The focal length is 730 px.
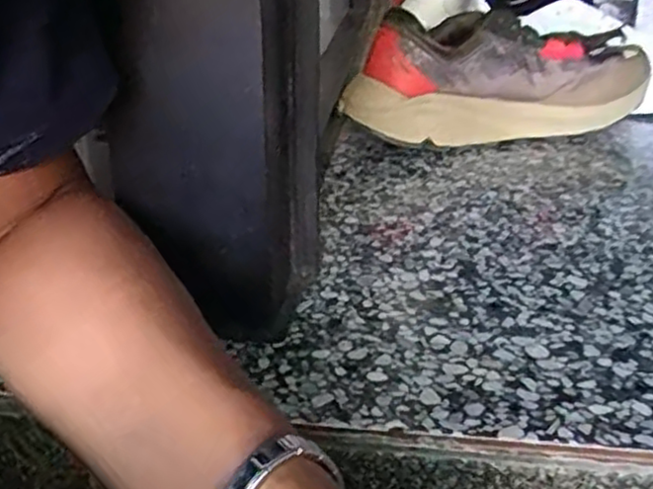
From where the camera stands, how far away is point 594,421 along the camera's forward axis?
31.5cm

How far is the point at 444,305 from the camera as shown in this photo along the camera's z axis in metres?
0.40

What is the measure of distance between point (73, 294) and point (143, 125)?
95 millimetres

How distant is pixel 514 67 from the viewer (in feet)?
2.13

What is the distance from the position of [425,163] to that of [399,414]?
1.106ft

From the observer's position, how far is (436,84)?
2.062ft

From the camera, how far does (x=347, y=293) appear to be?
0.42 m

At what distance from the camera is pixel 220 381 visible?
237 mm

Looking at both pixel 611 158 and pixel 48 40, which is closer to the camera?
pixel 48 40

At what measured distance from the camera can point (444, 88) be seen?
2.053ft

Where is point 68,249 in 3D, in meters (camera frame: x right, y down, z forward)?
(-0.110, 0.002, 0.305)

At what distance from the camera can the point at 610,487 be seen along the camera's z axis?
1.005ft

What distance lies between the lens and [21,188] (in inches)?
12.69

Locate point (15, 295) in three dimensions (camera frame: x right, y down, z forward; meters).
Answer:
(-0.133, 0.022, 0.307)

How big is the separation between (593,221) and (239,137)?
288mm

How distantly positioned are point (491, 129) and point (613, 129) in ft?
0.51

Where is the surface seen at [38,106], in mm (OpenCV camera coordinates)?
(-109, -52, 271)

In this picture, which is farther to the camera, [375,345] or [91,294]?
[375,345]

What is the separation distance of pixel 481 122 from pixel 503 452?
0.40 metres

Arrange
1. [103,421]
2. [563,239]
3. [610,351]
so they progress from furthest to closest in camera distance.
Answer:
[563,239]
[610,351]
[103,421]

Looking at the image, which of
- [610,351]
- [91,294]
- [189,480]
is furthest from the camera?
[610,351]

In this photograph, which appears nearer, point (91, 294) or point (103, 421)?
point (103, 421)

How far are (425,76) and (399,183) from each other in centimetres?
10.5
